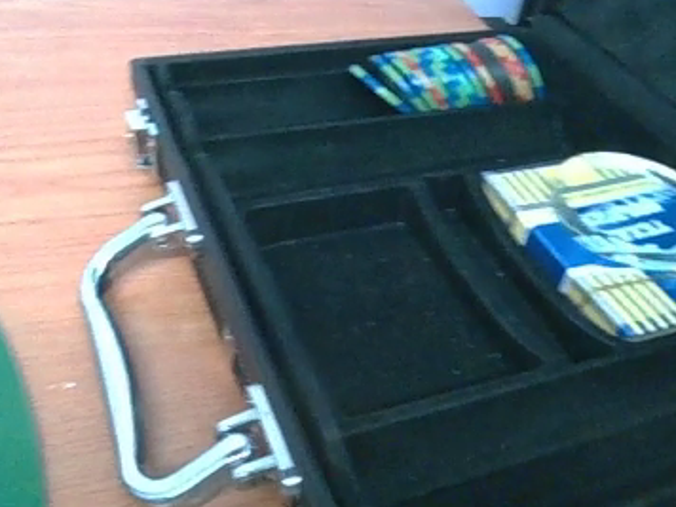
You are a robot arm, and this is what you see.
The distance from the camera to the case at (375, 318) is 25.2 centimetres.
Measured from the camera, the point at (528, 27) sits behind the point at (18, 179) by 6.9 centimetres.
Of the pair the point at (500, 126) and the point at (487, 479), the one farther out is the point at (500, 126).
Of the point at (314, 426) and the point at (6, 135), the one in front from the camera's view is the point at (314, 426).
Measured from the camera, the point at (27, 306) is 25.0 centimetres away.
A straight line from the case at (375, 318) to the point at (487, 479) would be 6.9 centimetres long.
